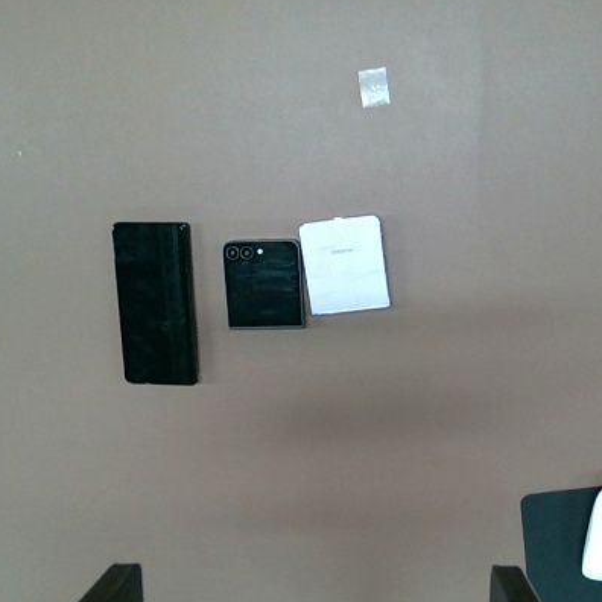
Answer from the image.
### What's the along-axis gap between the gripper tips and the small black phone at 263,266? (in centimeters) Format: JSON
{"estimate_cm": 39.2}

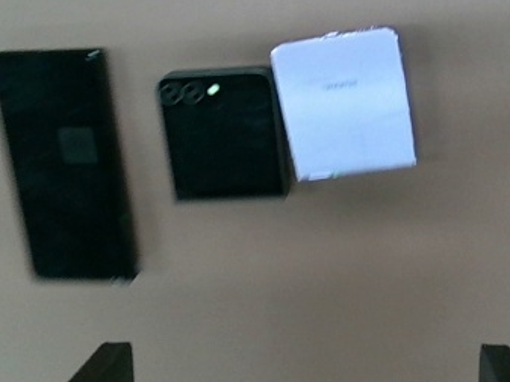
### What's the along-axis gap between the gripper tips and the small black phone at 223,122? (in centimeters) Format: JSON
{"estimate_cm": 19.6}

